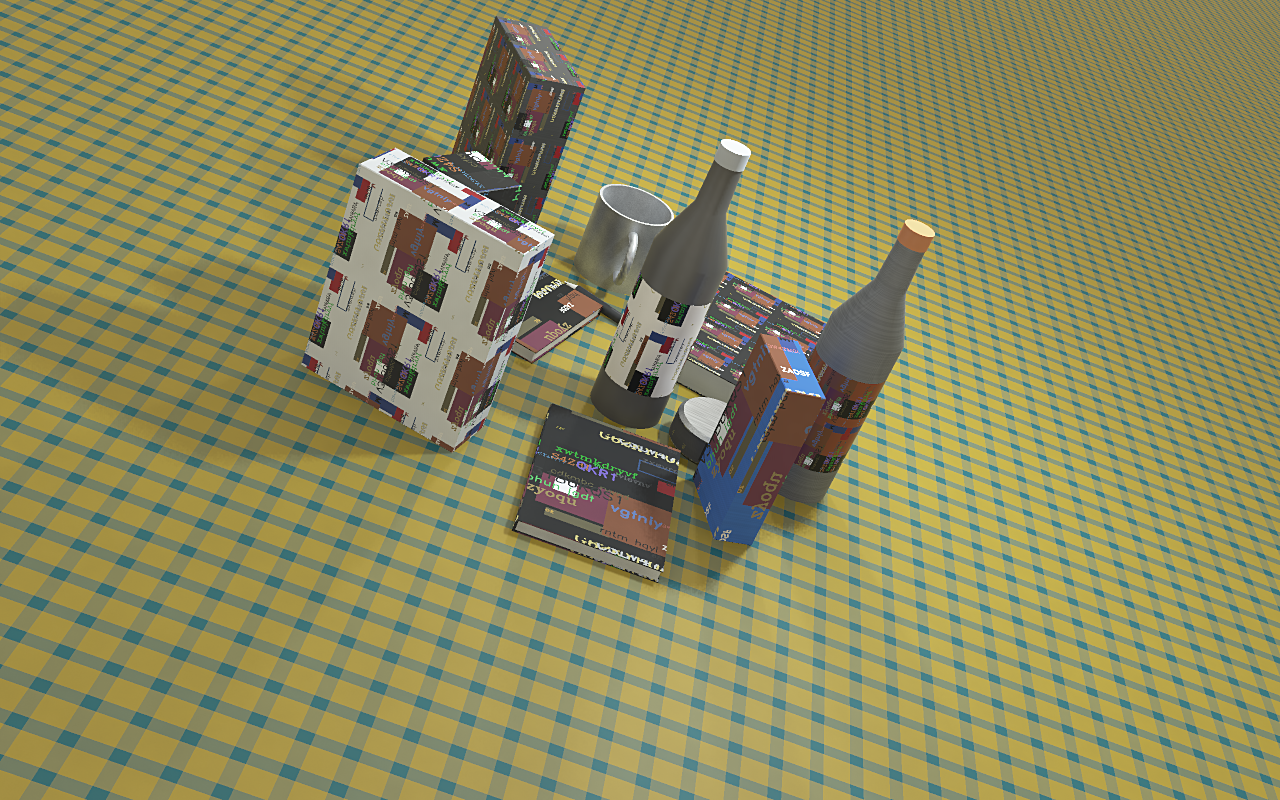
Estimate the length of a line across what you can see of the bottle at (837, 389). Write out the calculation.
Actual size ≈ 30.7 cm
Edge pixels: (784, 496), (921, 223)
Size in pixels = sqrt((921 - 784)^2 + (496 - 223)^2) = 305 px
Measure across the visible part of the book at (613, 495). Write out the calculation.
Actual size ≈ 13.6 cm
Edge pixels: (531, 466), (670, 516)
Size in pixels = sqrt((670 - 531)^2 + (516 - 466)^2) = 148 px
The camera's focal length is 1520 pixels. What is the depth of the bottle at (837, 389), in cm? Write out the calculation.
Depth = focal length * actual size / size in pixels = 1520 * 30.7 / 305 = 153.0 cm
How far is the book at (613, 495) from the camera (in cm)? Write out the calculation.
Depth = focal length * actual size / size in pixels = 1520 * 13.6 / 148 = 139.7 cm
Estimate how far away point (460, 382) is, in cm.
134.6
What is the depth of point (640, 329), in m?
1.47
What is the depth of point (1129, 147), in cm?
301.1
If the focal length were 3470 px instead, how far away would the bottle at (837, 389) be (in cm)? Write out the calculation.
Depth = focal length * actual size / size in pixels = 3470 * 30.7 / 305 = 349.3 cm
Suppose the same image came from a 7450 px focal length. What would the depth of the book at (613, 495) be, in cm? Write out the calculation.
Depth = focal length * actual size / size in pixels = 7450 * 13.6 / 148 = 684.6 cm
